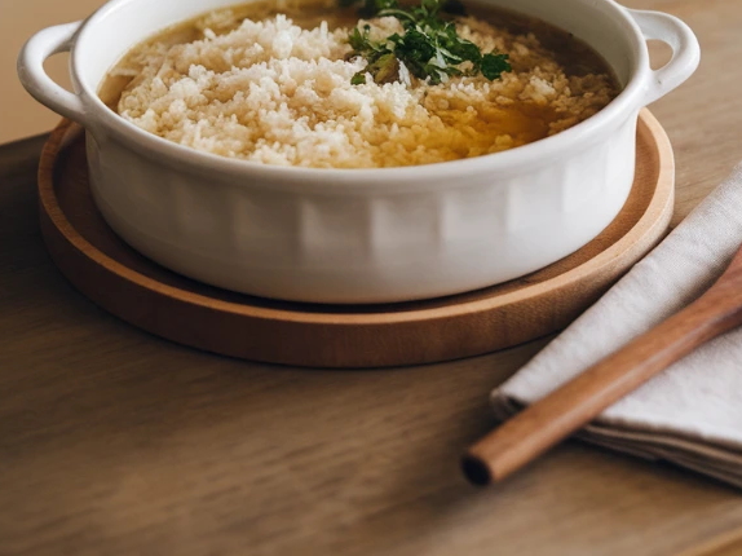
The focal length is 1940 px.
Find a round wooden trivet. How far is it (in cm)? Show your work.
Location: (343, 322)
Opposite edges: (58, 265), (637, 260)
Apparent size = √((637 − 58)² + (265 − 260)²) = 579 px
Actual size ≈ 21.8 cm
Distance from the camera = focal length × actual size / apparent size = 1940 × 21.8 / 579 = 73.0 cm
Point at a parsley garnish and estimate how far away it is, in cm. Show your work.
Location: (416, 40)
Opposite edges: (338, 3), (508, 70)
Apparent size = √((508 − 338)² + (70 − 3)²) = 183 px
Actual size ≈ 7.7 cm
Distance from the camera = focal length × actual size / apparent size = 1940 × 7.7 / 183 = 81.6 cm
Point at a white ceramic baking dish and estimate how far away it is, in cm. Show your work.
Location: (360, 203)
Opposite edges: (39, 100), (634, 136)
Apparent size = √((634 − 39)² + (136 − 100)²) = 596 px
Actual size ≈ 22.2 cm
Distance from the camera = focal length × actual size / apparent size = 1940 × 22.2 / 596 = 72.3 cm
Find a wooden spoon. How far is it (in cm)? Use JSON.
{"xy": [737, 298], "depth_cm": 70.8}
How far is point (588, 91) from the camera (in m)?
0.80
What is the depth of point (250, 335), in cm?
71.7
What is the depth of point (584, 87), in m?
0.80
